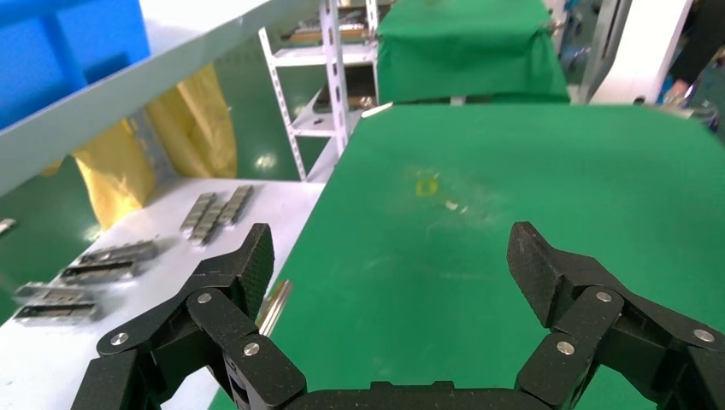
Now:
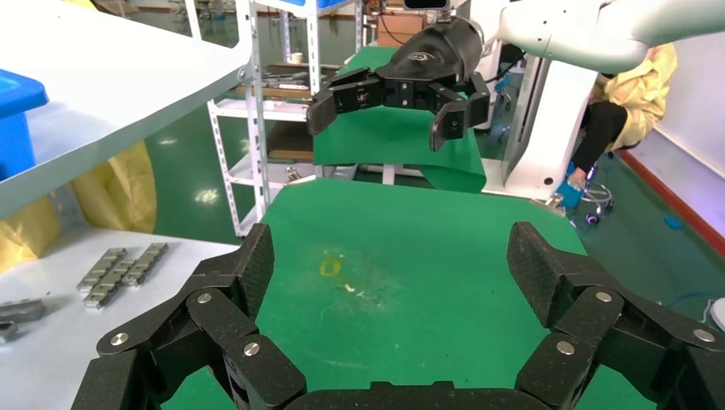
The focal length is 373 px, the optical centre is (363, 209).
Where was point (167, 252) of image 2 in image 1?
[254, 193]
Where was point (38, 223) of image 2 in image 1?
[137, 174]
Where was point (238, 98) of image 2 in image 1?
[295, 46]
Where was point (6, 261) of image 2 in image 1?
[117, 212]
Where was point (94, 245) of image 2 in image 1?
[187, 192]
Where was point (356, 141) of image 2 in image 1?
[421, 74]
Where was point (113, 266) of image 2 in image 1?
[207, 208]
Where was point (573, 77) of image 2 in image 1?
out of view
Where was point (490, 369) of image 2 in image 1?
[626, 276]
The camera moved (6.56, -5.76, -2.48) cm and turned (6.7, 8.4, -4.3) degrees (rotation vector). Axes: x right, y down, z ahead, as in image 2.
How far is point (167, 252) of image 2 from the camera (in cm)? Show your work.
Same point in image 1: (254, 193)
Lens distortion: small
Without the rotation = (254, 193) rotated by (-6.7, -8.4, 4.3) degrees = (191, 226)
Shift in y = 226 − 252 = -26 px
Pixels from centre = 226 − 209 = 17 px
Depth = (focal length × move down − pixels from centre × move ahead) ÷ shift = (373 × (-5.76) − 17 × (-2.48)) ÷ (-26) = (-2148.48 − (-42.16)) ÷ (-26) = -2106.32 ÷ (-26) = 81.0 cm
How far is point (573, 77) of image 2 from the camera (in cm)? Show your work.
Same point in image 1: out of view, so can't triangulate
Depth ≈ 175.1 cm
